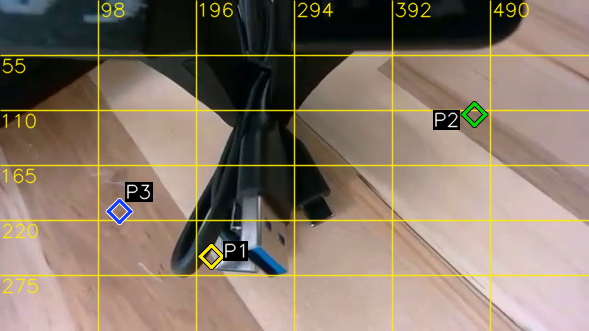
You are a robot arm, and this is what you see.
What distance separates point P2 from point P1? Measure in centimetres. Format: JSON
{"answer_cm": 10}
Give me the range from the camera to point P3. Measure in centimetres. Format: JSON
{"answer_cm": 10}
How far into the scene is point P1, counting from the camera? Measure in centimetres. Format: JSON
{"answer_cm": 9}
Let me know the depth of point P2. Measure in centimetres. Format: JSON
{"answer_cm": 10}
